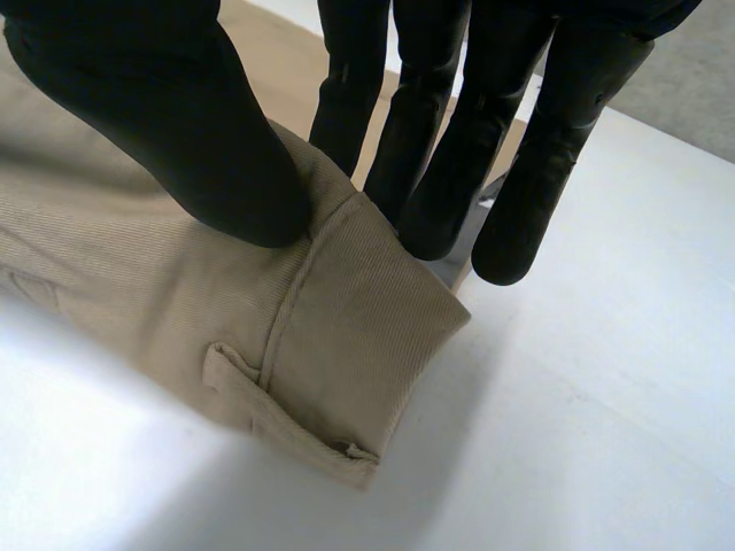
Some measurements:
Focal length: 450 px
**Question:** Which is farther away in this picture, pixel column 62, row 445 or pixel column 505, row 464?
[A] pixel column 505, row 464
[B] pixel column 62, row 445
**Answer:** A

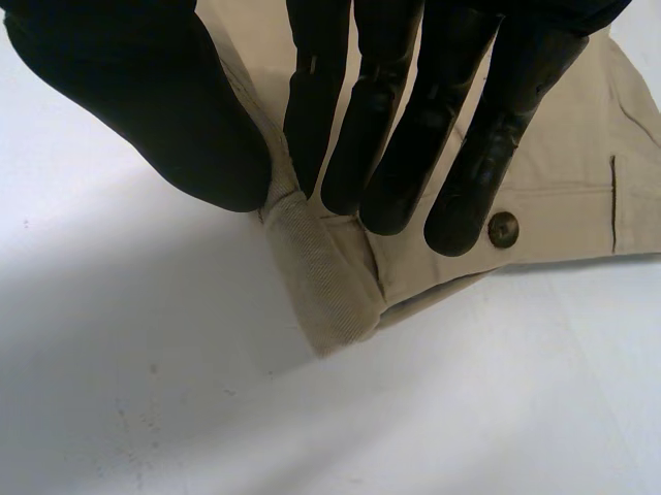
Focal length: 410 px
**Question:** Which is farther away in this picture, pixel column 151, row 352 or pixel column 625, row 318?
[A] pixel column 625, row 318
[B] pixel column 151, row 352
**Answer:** A

